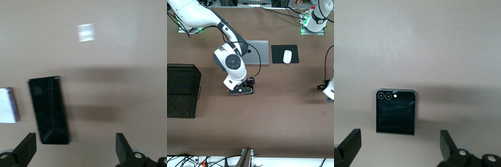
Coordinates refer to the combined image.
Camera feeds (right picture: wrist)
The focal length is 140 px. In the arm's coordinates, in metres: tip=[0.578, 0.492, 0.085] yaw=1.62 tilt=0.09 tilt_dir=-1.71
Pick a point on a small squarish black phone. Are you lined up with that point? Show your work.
Small squarish black phone: pixel (395, 112)
Going straight down, the gripper lands at: (408, 113)
Offset right in the picture ≈ -0.022 m
Offset up in the picture ≈ 0.002 m
Picture right, in the arm's axes = (cos(yaw), sin(yaw)) = (cos(1.62), sin(1.62)) = (-0.049, 0.999)
Picture up, in the arm's axes = (-sin(yaw), cos(yaw)) = (-0.999, -0.049)
Move = offset right × picture right + offset up × picture up = -0.022 × (-0.049, 0.999) + 0.002 × (-0.999, -0.049) = (-0.001, -0.022) m
Target = tip + move = (0.578, 0.492) + (-0.001, -0.022) = (0.577, 0.470) m
Distance to move = √((-0.001)² + (-0.022)²) = 0.022 m
Lined up (within 0.02 m)? 0.022 ≥ 0.02, so no
